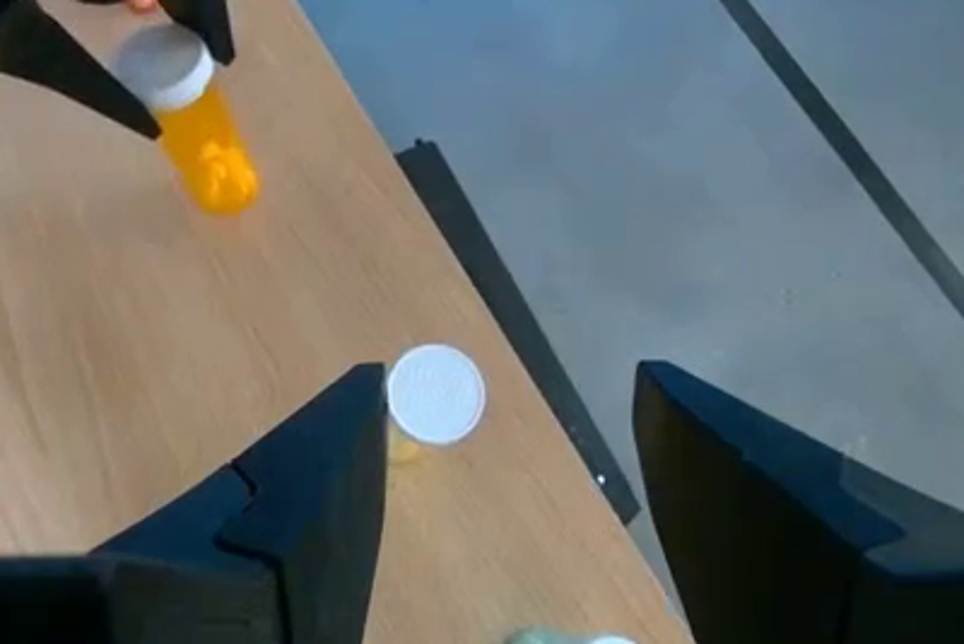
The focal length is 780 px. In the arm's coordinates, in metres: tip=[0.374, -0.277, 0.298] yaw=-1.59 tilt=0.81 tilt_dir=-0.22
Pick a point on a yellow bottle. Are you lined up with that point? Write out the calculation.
Yellow bottle: at (435, 399)
Spot straight below the gripper: (377, 517)
Offset right in the picture ≈ 0.006 m
Offset up in the picture ≈ 0.023 m
Picture right, in the arm's axes = (cos(yaw), sin(yaw)) = (cos(-1.59), sin(-1.59)) = (-0.019, -1.000)
Picture up, in the arm's axes = (-sin(yaw), cos(yaw)) = (1.000, -0.019)
Move = offset right * picture right + offset up * picture up = 0.006 * (-0.019, -1.000) + 0.023 * (1.000, -0.019) = (0.023, -0.006) m
Goal = tip + move = (0.374, -0.277) + (0.023, -0.006) = (0.397, -0.283) m
Distance to move = sqrt(0.023^2 + (-0.006)^2) = 0.024 m
Lined up (within 0.02 m)? 0.024 >= 0.02, so no
